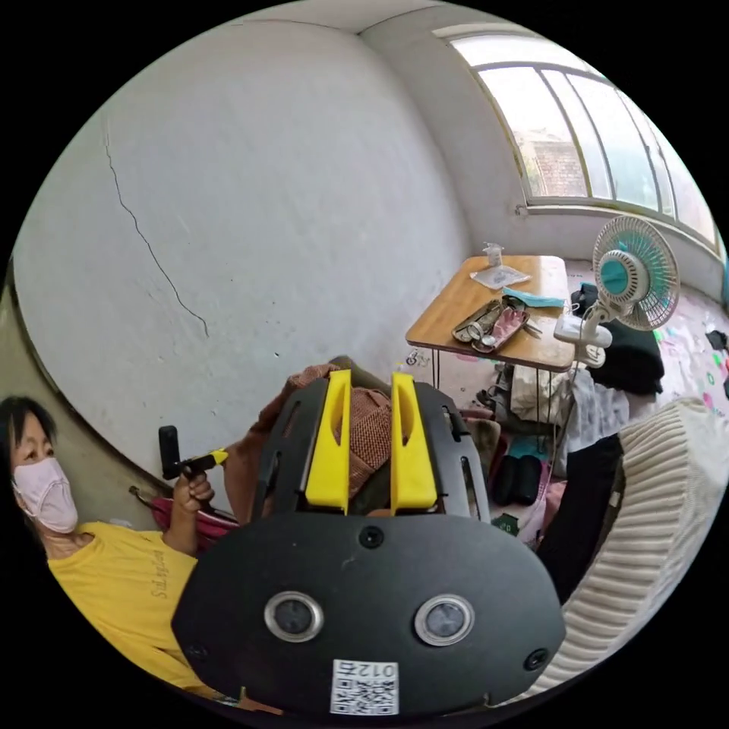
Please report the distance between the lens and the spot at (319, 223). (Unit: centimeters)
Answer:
63.8 cm.
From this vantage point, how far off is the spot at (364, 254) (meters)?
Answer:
The spot at (364, 254) sits about 0.821 m away.
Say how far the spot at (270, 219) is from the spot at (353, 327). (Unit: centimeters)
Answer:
They're about 51.0 cm apart.
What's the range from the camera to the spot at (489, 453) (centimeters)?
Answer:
50.7 cm, roughly.
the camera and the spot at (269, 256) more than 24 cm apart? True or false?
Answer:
True
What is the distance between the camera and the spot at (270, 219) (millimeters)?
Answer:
The depth is 517 mm.
